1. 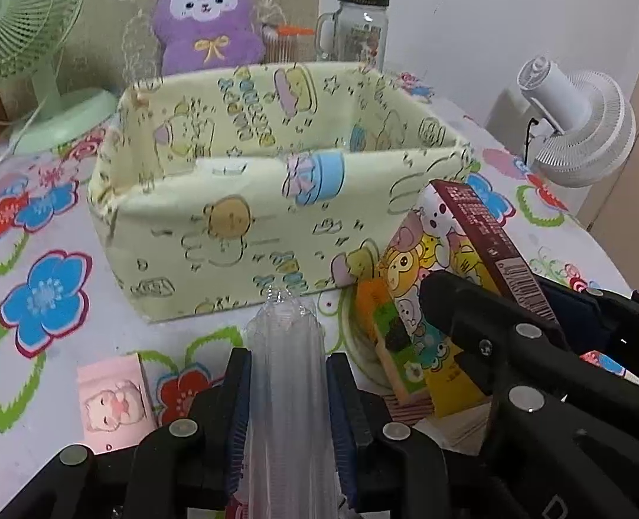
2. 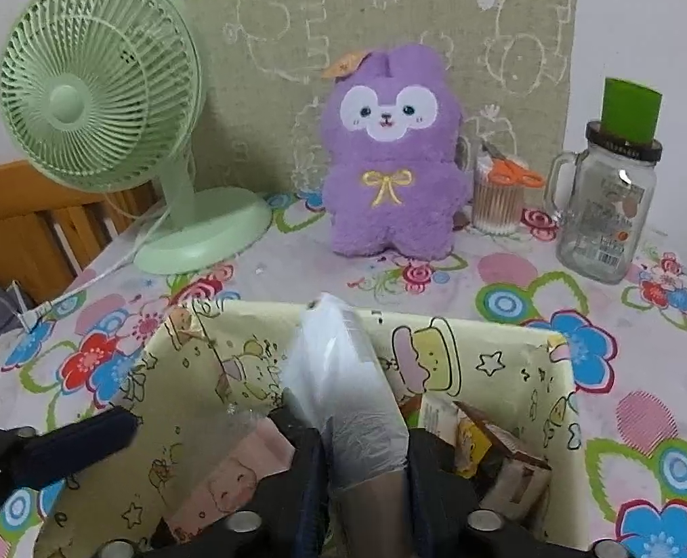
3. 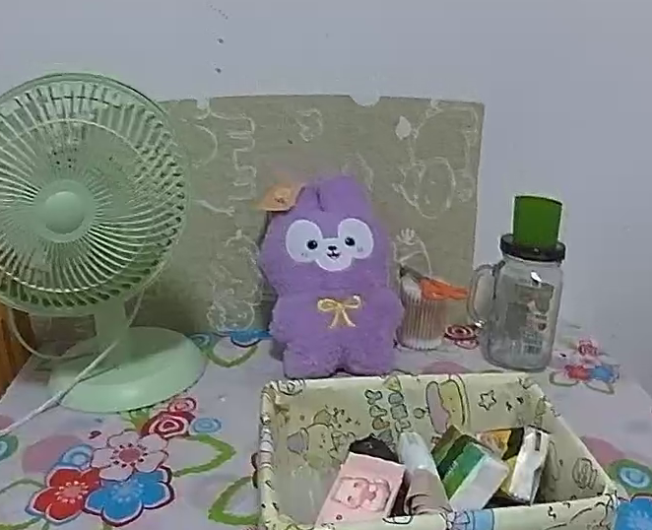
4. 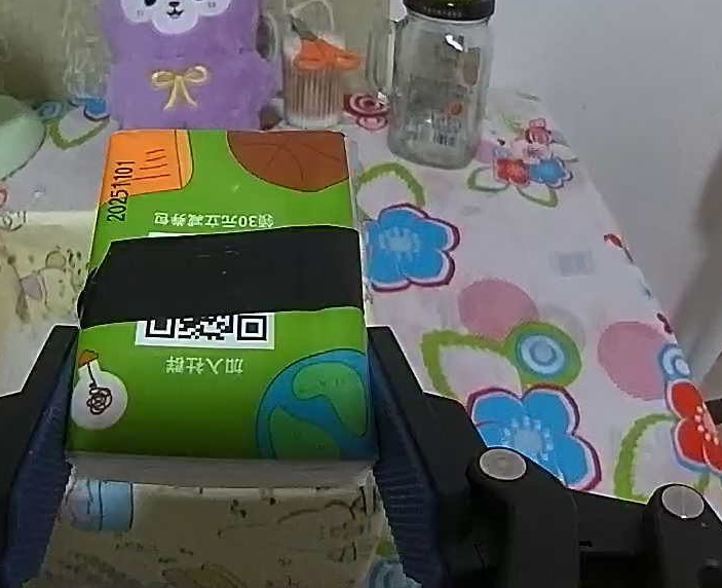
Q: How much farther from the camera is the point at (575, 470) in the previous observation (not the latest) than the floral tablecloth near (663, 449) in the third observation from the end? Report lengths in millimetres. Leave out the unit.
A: 127
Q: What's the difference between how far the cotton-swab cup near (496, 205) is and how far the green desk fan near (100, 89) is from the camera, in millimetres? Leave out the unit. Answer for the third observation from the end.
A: 135
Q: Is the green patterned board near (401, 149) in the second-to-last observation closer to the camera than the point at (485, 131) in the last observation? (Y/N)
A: N
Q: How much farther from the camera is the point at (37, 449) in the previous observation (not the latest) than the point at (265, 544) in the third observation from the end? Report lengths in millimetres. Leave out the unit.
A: 417
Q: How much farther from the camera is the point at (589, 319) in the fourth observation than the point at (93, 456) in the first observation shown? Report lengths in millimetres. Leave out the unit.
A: 333
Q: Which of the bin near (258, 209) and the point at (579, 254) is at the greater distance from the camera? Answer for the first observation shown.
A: point at (579, 254)
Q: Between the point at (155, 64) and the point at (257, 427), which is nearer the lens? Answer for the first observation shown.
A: point at (257, 427)
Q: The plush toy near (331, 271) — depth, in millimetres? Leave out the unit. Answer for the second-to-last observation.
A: 616
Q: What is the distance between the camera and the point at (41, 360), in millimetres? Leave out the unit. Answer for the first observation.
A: 172
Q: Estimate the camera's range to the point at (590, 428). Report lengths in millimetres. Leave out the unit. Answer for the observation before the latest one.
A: 524
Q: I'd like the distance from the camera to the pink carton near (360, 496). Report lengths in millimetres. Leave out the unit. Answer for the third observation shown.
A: 342
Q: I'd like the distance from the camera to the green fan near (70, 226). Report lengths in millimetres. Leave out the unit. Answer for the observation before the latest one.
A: 454
